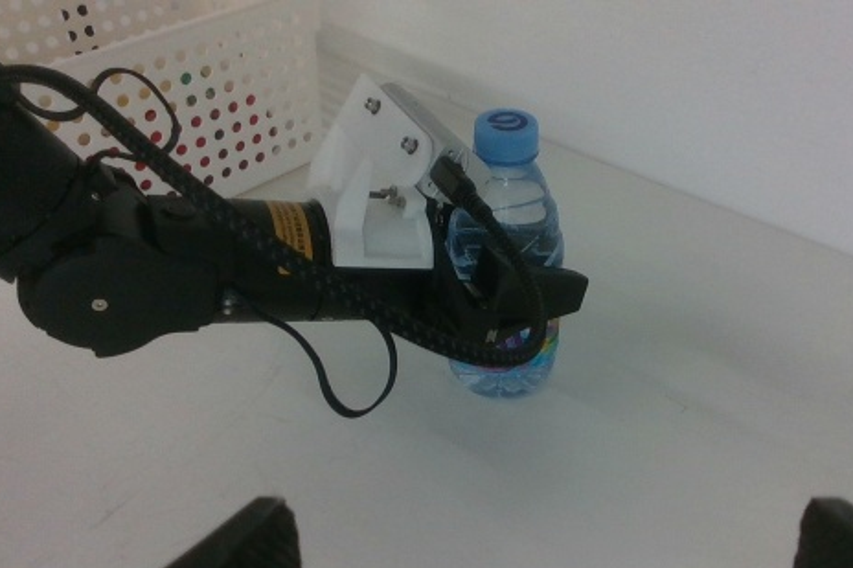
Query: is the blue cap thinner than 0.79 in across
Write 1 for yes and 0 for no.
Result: 0
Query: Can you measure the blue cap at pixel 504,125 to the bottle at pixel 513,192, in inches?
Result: 1.3 in
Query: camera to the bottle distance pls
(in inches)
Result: 16.2 in
